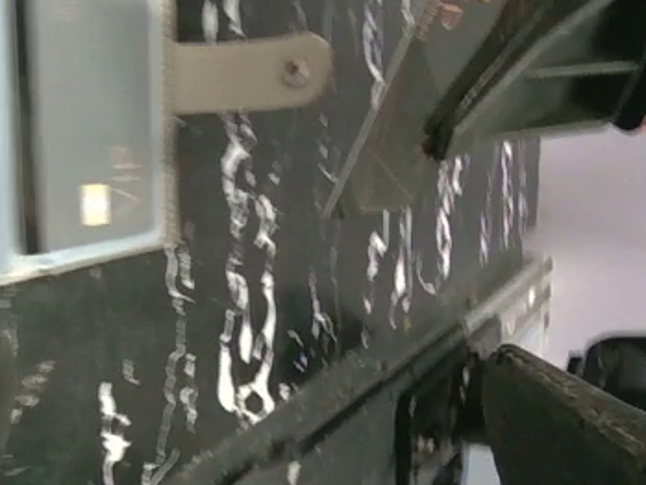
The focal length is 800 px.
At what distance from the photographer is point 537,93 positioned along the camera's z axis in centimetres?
27.0

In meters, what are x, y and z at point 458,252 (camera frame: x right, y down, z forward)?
(0.091, 0.007, 0.554)

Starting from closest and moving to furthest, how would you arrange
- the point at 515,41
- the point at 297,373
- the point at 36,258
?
the point at 36,258 → the point at 515,41 → the point at 297,373

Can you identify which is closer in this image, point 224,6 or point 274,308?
point 224,6

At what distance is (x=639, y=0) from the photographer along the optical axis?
10.50 inches

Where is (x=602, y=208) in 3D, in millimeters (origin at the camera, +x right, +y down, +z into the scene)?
(259, -32, 771)

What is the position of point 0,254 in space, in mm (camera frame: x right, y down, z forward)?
(-77, 3, 185)

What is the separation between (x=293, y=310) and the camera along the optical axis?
1.128ft

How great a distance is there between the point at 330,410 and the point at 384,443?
0.271 feet

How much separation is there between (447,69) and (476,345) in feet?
1.219

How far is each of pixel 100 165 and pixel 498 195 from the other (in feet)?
1.532

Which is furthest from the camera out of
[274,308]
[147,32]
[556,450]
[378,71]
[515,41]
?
[378,71]

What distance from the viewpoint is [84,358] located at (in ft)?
0.750

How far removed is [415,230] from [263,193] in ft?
0.580

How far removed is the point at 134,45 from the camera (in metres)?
0.222

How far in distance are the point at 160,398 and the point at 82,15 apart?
0.415 feet

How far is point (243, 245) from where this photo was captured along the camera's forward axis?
0.303m

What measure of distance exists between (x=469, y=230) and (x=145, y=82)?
380mm

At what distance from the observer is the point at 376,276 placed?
0.427 meters

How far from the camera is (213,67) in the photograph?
0.248 meters

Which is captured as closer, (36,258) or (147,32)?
(36,258)

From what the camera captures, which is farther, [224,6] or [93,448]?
[224,6]

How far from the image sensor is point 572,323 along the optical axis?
2.653 ft
